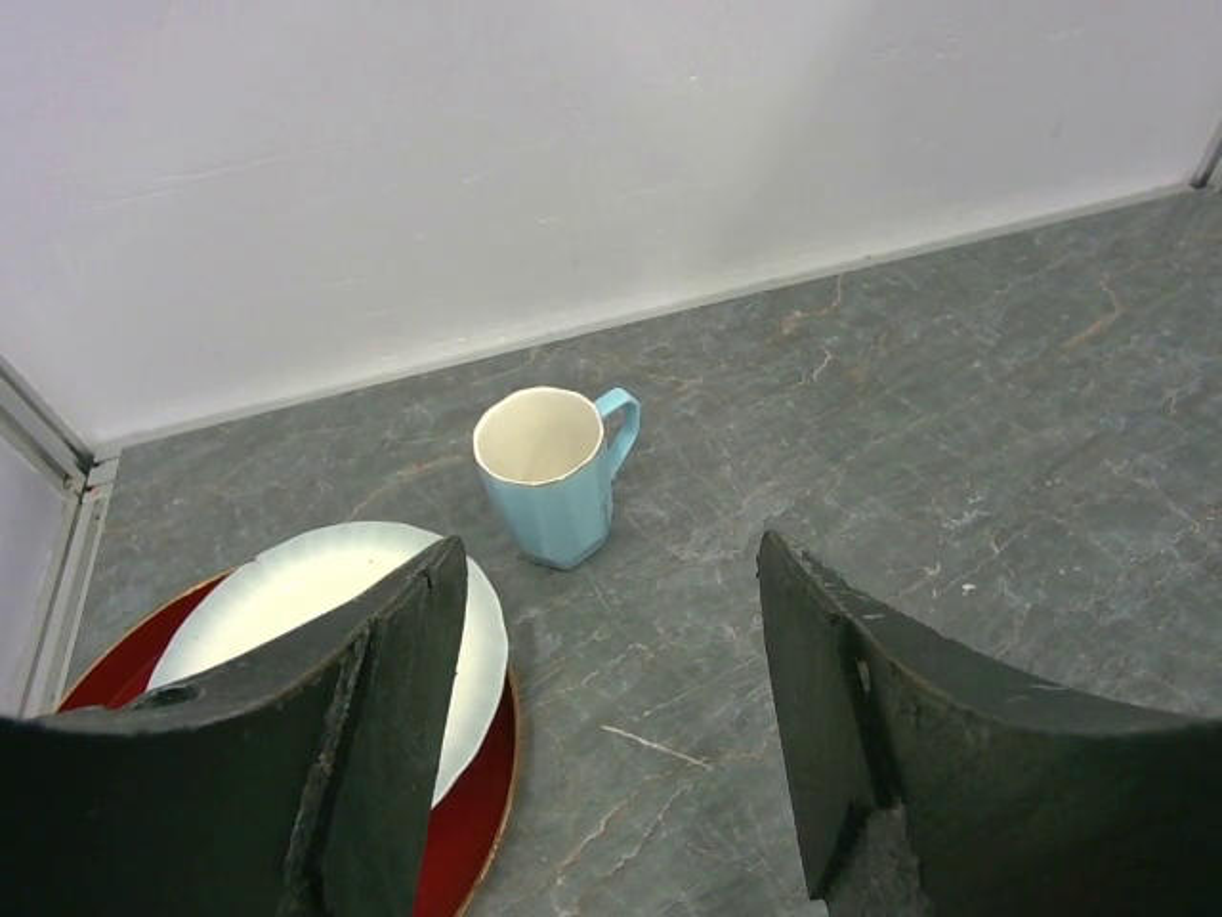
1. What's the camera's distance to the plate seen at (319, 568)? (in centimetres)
around 47.9 centimetres
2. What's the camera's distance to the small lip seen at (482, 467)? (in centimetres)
around 44.8 centimetres
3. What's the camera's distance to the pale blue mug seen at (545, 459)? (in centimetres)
around 50.6 centimetres
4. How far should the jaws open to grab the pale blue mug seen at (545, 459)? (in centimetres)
around 8.4 centimetres
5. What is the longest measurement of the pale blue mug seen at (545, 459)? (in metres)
around 0.119 metres
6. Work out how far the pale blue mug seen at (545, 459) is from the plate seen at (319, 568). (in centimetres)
around 16.1 centimetres
